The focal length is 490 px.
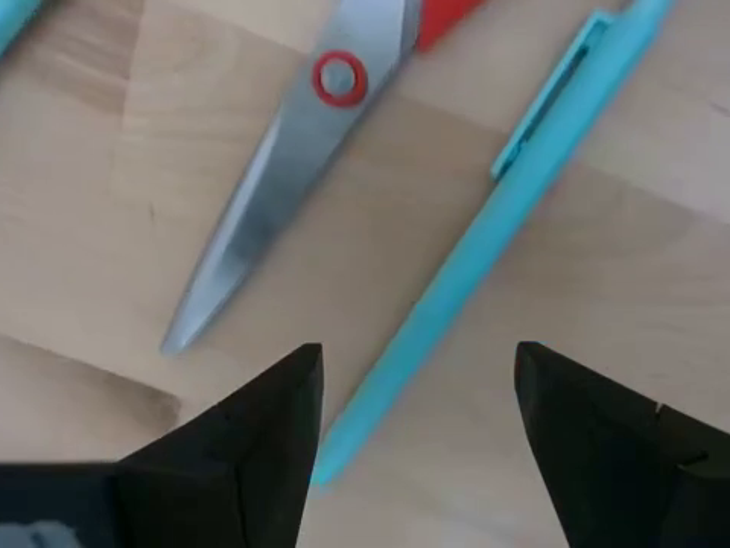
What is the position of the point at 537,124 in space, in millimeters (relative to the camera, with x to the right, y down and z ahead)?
(38, -33, 106)

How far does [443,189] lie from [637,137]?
4.3 cm

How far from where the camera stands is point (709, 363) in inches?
4.75

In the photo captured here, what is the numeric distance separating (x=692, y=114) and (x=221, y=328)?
0.392ft

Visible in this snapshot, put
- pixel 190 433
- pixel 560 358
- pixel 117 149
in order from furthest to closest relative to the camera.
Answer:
1. pixel 117 149
2. pixel 560 358
3. pixel 190 433

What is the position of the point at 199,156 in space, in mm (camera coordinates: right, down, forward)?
(-38, -27, 114)

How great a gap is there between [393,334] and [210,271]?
4.7 centimetres

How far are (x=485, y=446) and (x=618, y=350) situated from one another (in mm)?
42

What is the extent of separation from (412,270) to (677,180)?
62 mm

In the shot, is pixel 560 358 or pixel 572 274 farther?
pixel 572 274

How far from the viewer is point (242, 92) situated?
4.29 inches

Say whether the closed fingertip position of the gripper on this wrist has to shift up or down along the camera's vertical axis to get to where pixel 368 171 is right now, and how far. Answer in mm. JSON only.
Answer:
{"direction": "up", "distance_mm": 42}

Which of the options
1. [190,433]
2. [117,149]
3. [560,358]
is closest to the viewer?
[190,433]

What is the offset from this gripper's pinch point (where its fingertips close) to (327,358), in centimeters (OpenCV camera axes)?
(-2.1, 0.3, 1.8)

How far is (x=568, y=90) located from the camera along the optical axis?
0.333 feet

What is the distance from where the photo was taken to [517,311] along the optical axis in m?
0.120

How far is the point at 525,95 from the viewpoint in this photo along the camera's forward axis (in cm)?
10.5

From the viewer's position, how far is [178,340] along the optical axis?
127 mm

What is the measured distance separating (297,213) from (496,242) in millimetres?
46

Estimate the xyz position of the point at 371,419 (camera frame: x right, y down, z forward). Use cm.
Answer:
(0.2, 3.8, 12.7)

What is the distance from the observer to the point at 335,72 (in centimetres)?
10.4

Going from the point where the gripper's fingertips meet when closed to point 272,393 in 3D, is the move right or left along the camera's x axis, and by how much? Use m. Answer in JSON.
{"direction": "left", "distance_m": 0.027}

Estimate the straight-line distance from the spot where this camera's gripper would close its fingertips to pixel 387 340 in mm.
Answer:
17

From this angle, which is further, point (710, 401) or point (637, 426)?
point (710, 401)

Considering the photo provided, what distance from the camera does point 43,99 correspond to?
112 mm

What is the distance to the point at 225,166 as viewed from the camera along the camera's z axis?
114 millimetres

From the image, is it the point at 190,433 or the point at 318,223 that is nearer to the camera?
the point at 190,433
